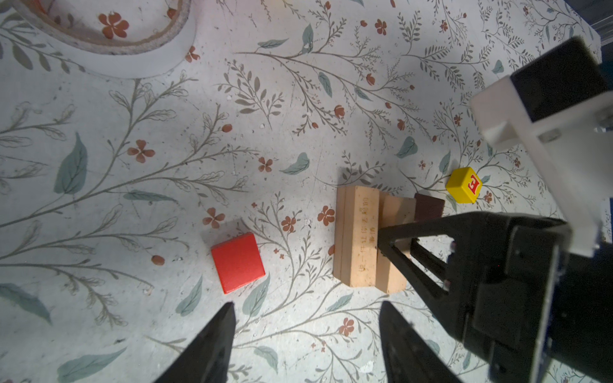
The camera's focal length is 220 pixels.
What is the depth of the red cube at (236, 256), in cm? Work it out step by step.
True size ≈ 3.2 cm
Edge pixels: (231, 239), (245, 285)
Size in pixels = sqrt((245 - 231)^2 + (285 - 239)^2) = 48 px
Distance from the camera = focal length * true size / size in pixels = 220 * 3.2 / 48 = 14.7 cm
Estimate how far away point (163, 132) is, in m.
0.150
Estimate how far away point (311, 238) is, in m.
0.187
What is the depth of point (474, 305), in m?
0.110
